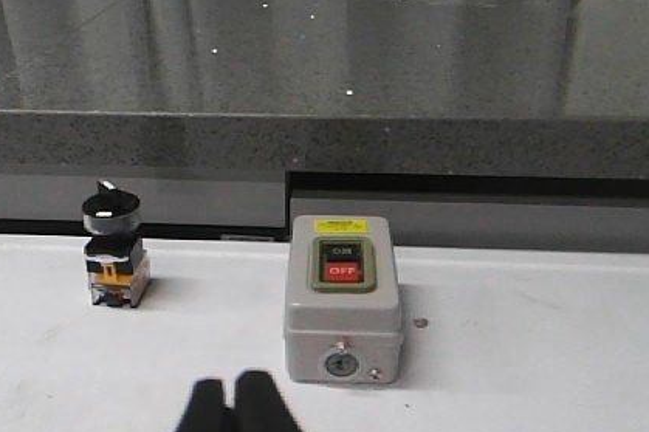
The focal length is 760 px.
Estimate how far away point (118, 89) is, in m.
0.553
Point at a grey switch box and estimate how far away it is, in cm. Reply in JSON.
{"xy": [343, 329], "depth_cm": 37.7}
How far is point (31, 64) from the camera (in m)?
0.622
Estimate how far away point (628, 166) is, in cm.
46.6
